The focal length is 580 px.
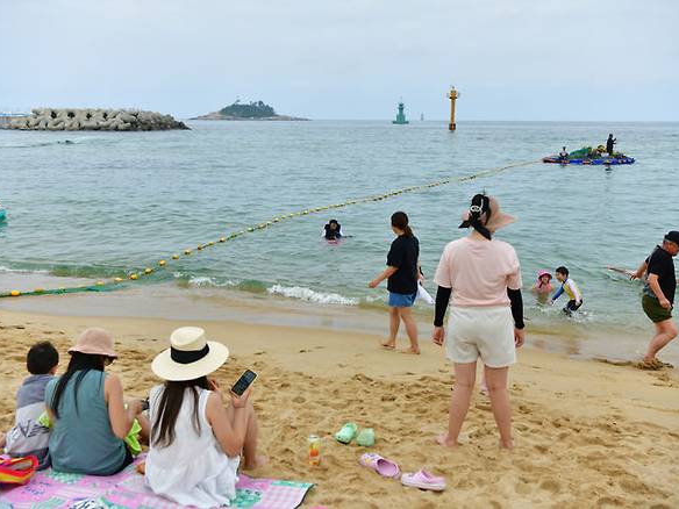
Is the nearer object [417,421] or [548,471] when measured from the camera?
[548,471]

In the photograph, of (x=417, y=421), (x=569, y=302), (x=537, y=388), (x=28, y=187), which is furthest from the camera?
(x=28, y=187)

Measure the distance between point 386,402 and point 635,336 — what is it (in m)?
4.90

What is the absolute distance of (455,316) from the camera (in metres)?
3.92

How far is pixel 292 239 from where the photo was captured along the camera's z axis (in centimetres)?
1454

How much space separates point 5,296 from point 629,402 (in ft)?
30.8

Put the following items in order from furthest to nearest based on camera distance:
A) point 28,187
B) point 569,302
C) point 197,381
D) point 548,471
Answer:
point 28,187 → point 569,302 → point 548,471 → point 197,381

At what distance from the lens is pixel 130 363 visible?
247 inches

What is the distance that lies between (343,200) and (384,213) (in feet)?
10.8

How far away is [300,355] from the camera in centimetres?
678

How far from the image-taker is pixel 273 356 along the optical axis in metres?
6.75

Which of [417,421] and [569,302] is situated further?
[569,302]

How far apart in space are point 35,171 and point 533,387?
30504 millimetres

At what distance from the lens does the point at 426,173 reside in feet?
106

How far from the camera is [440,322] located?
4173 mm

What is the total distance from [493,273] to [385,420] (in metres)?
1.75

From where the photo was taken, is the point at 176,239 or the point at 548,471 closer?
the point at 548,471

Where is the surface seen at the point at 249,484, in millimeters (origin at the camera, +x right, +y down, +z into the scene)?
(-572, 1458, 3690)

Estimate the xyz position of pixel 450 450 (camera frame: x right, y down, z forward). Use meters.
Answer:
(0.81, 1.44, 4.26)

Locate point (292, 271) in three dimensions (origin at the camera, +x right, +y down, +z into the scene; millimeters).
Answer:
(-947, 339, 11693)

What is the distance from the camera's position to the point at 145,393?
541 cm

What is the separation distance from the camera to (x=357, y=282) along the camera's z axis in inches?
424

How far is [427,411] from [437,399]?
0.32 m
